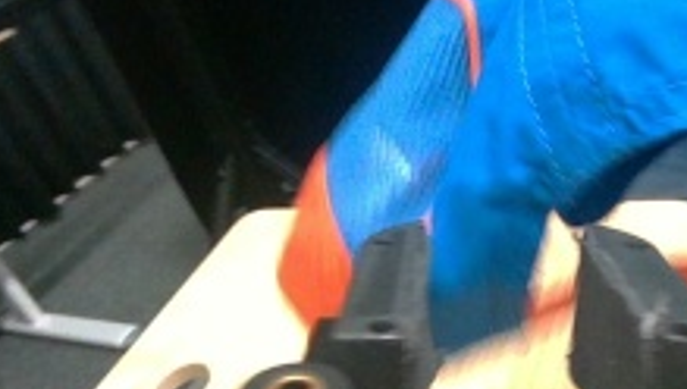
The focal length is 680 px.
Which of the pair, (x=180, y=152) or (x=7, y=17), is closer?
(x=7, y=17)

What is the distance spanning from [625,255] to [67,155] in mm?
2651

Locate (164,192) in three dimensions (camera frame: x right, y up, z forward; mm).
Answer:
(-586, -1, 2395)

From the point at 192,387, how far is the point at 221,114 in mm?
1117

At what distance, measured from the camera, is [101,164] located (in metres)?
2.67

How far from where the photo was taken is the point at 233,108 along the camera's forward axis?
5.380 feet

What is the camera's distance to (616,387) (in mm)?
81

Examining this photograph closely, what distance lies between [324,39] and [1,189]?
132.7cm

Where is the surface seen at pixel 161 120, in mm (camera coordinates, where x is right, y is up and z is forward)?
(-397, 160, 1615)

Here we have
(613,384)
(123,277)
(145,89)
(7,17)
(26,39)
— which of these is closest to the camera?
(613,384)

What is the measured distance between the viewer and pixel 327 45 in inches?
61.83

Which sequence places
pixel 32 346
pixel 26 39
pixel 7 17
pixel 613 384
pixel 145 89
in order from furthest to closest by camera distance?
1. pixel 26 39
2. pixel 32 346
3. pixel 145 89
4. pixel 7 17
5. pixel 613 384

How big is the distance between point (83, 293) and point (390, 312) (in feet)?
6.76

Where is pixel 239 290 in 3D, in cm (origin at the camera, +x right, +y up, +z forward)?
(-9.6, -9.2, 66.0)

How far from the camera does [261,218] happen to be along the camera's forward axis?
0.77 m

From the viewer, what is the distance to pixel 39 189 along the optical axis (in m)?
2.44

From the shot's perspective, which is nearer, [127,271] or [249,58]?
[249,58]

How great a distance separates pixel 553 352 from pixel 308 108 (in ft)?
4.20

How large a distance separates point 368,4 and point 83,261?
4.014 feet

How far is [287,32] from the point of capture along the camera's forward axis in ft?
5.22

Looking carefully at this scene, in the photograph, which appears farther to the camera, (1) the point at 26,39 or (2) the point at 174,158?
(1) the point at 26,39

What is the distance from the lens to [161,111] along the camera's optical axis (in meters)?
1.61

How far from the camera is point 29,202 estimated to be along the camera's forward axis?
94.92 inches
